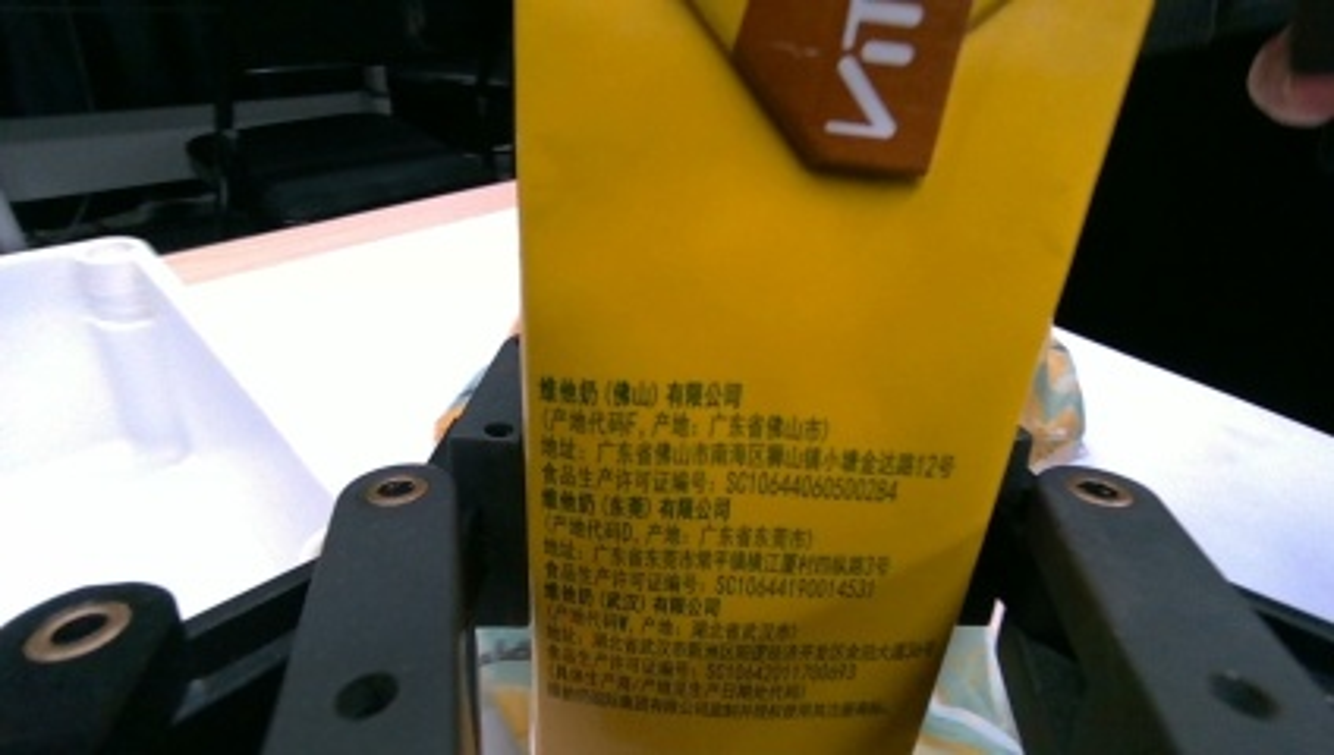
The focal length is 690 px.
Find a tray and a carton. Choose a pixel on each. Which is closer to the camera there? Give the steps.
Tray: at (111, 391), depth ~ 24.9 cm
Carton: at (788, 391), depth ~ 6.4 cm
Compare the depths: 6.4 < 24.9
Closer to the camera: carton
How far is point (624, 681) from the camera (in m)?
0.079
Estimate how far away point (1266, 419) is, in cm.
38.3
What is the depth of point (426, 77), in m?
1.598
